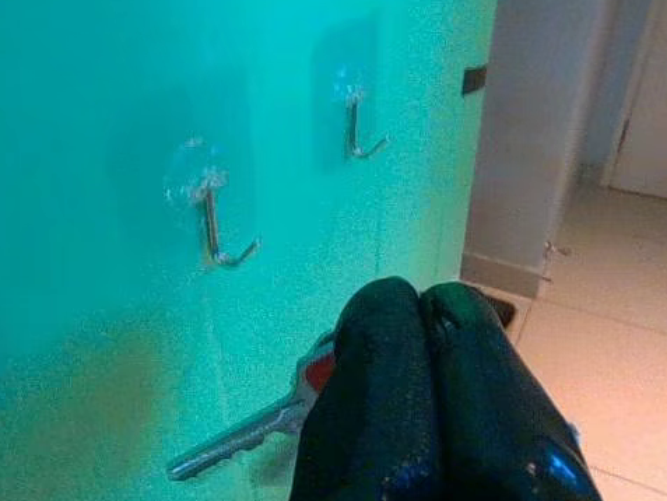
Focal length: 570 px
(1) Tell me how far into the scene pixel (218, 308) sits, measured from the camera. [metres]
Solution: 0.180 m
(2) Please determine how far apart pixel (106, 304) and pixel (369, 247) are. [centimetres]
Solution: 17.3 cm
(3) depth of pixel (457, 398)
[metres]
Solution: 0.065 m
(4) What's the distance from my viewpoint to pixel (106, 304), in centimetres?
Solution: 13.9 cm
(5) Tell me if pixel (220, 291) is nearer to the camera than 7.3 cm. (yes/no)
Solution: no
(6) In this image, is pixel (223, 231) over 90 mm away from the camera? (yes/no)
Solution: yes
